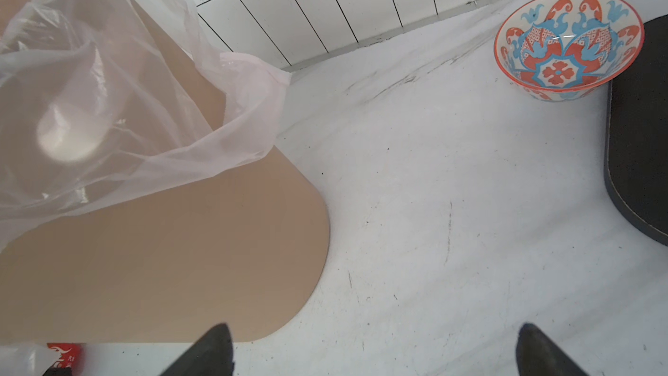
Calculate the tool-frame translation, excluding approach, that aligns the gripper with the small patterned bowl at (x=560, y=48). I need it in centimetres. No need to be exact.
20 centimetres right, 3 centimetres up

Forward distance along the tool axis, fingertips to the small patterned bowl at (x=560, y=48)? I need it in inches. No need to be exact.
12 inches

